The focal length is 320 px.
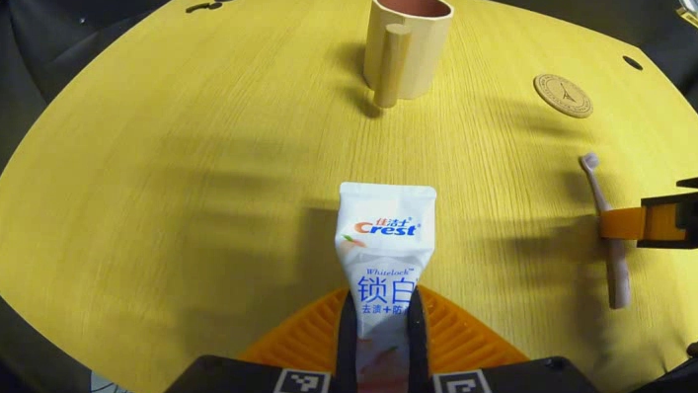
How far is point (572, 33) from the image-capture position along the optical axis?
0.428 meters

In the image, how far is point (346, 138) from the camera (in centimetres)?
25.4

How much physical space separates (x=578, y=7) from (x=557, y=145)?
18.49 inches

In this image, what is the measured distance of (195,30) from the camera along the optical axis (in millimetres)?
348

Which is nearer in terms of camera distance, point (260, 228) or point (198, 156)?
point (260, 228)

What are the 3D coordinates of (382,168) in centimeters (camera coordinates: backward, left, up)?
(-23.9, -2.6, 2.4)

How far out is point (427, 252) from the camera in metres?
0.138

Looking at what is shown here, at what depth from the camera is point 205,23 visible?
0.359 m

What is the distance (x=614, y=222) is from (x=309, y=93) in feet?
0.966

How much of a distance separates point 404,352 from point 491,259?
118 millimetres

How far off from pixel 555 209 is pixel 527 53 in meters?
0.292

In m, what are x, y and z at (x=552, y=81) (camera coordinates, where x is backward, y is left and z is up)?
(-0.319, -0.261, 0.161)

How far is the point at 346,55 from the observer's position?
0.321 metres

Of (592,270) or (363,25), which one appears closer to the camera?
(592,270)

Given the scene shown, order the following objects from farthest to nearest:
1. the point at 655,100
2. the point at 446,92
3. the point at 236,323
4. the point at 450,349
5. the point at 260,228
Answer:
the point at 655,100 → the point at 446,92 → the point at 260,228 → the point at 236,323 → the point at 450,349

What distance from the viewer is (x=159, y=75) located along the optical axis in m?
0.290

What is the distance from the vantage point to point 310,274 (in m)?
0.194

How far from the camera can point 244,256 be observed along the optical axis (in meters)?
0.197

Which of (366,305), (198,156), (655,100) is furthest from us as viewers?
(655,100)

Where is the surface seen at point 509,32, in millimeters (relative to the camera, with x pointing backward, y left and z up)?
(-390, -254, 292)

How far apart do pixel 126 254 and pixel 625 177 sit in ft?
1.522

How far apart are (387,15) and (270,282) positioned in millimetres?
236

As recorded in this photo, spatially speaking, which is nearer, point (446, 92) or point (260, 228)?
point (260, 228)
